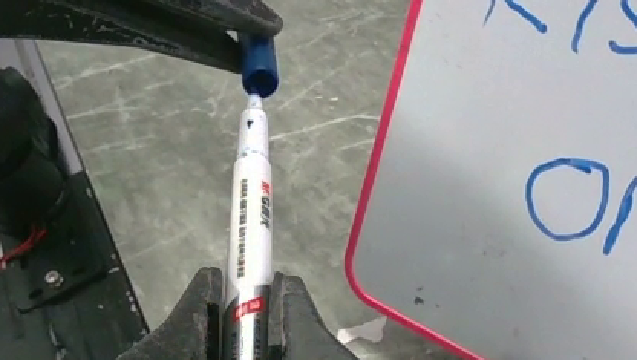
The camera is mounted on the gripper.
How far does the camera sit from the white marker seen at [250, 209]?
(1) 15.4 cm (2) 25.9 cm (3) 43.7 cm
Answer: (1)
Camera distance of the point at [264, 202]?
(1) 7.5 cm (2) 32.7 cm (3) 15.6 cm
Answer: (3)
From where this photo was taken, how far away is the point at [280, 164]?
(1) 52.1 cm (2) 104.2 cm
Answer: (1)
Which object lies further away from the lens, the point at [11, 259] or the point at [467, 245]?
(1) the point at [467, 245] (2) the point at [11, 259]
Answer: (2)
